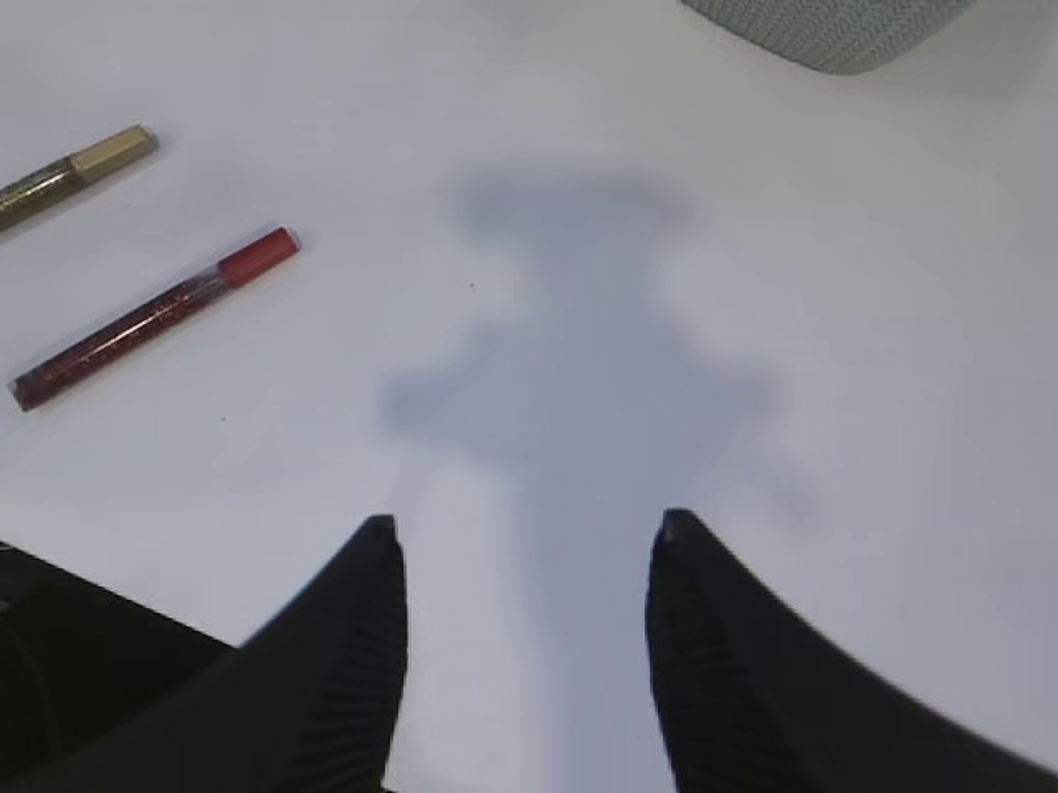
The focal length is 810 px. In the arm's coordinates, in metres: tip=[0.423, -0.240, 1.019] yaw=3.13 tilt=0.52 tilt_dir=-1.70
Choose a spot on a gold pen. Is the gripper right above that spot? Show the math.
Gold pen: at (60, 180)
Spot straight below the gripper: (479, 473)
Gap right in the picture ≈ -0.179 m
Gap up in the picture ≈ 0.128 m
Picture right, in the arm's axes = (cos(yaw), sin(yaw)) = (cos(3.13), sin(3.13)) = (-1.000, 0.012)
Picture up, in the arm's axes = (-sin(yaw), cos(yaw)) = (-0.012, -1.000)
Move = gap right × picture right + gap up × picture up = -0.179 × (-1.000, 0.012) + 0.128 × (-0.012, -1.000) = (0.177, -0.130) m
Target = tip + move = (0.423, -0.240) + (0.177, -0.130) = (0.600, -0.370) m
Distance to move = √(0.177² + (-0.130)²) = 0.220 m
Lined up (within 0.02 m)? 0.220 ≥ 0.02, so no
